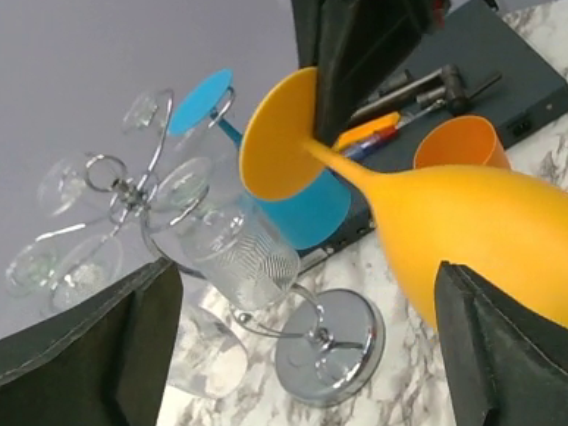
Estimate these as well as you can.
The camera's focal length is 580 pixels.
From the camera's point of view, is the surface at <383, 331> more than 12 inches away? Yes
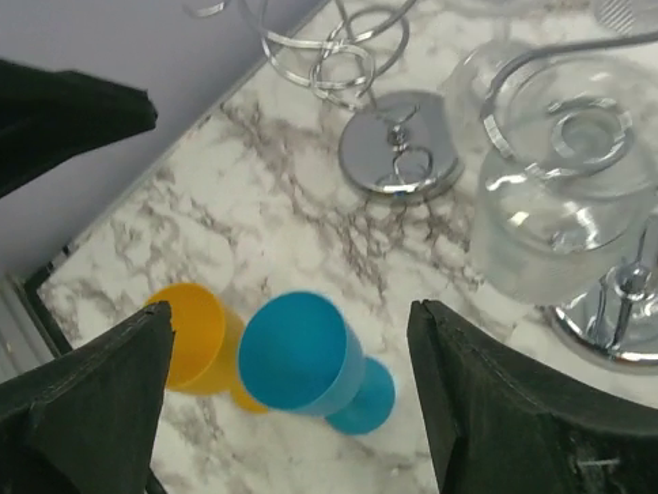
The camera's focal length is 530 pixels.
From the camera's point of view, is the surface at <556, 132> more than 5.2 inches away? Yes
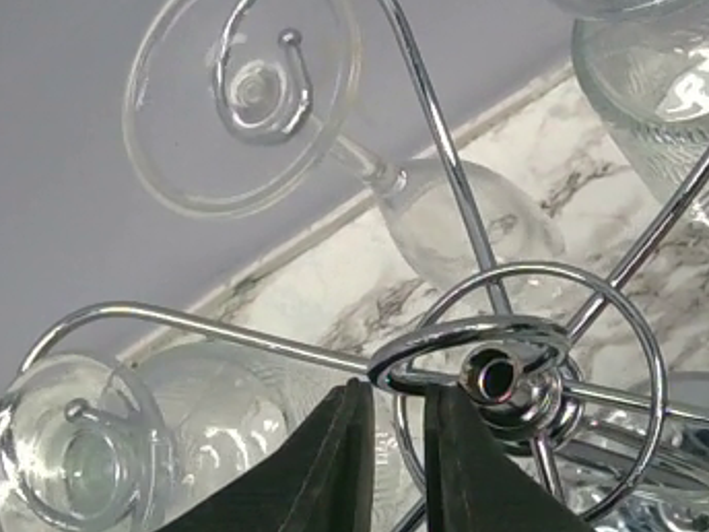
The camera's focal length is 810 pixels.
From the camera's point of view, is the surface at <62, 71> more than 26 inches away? No
